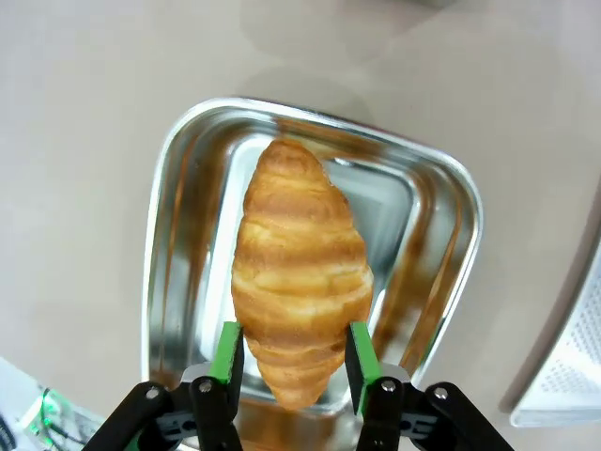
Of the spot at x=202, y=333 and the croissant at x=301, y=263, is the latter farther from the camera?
no
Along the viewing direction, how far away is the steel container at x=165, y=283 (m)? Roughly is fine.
It's 0.15 m away.
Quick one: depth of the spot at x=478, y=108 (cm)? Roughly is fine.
15 cm from the camera.
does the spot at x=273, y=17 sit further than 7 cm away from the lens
yes
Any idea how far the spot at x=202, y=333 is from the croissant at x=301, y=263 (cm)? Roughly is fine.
approx 10 cm
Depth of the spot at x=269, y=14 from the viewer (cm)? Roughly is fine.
15 cm or so.
